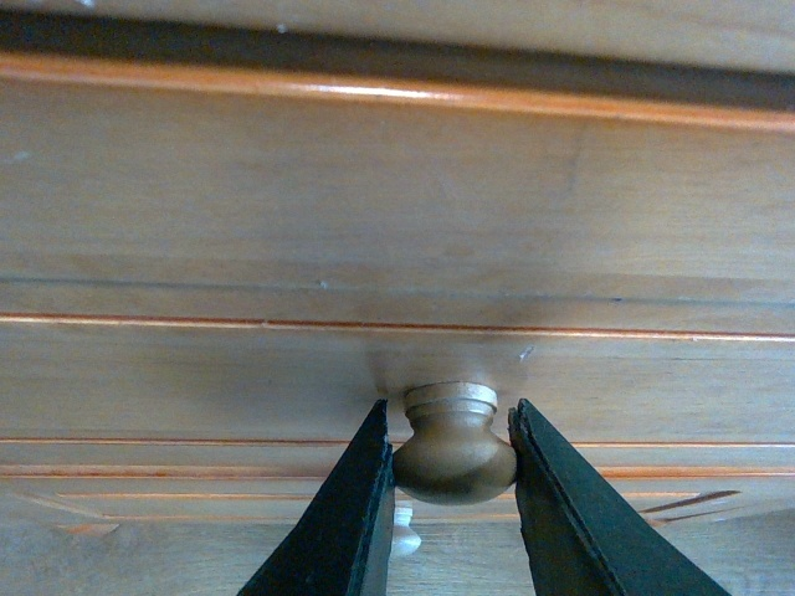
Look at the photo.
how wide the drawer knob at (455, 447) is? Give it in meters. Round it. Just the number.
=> 0.02
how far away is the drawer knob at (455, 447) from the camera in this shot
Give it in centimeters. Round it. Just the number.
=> 8
